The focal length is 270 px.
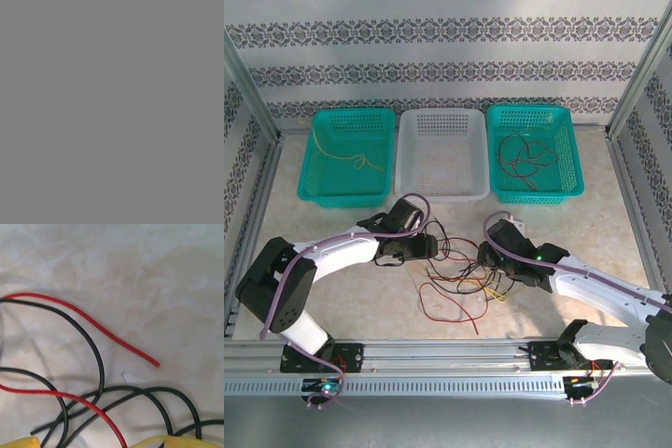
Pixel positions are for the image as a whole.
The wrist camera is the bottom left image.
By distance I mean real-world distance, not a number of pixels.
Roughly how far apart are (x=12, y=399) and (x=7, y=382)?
1.4 cm

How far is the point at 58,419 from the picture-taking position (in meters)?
0.19

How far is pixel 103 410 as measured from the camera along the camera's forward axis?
0.18 m

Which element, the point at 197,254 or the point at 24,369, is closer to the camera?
the point at 197,254

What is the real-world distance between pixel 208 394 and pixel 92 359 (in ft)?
0.25

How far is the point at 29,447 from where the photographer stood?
0.08 metres

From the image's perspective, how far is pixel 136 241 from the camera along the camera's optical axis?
189 mm

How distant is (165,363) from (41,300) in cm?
10.3

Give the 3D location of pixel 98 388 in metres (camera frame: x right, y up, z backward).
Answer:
(-0.009, -0.035, -0.182)

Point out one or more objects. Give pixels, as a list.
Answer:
- yellow cable [146,443]

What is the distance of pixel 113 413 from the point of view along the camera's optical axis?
0.587ft

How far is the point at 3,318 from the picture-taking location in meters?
0.21

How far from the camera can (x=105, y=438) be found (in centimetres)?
17.8

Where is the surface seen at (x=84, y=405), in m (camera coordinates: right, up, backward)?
(-0.017, -0.044, -0.172)

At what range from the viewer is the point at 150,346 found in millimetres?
178

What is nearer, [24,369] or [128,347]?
[128,347]

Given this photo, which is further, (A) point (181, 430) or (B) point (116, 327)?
(B) point (116, 327)

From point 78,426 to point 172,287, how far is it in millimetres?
112
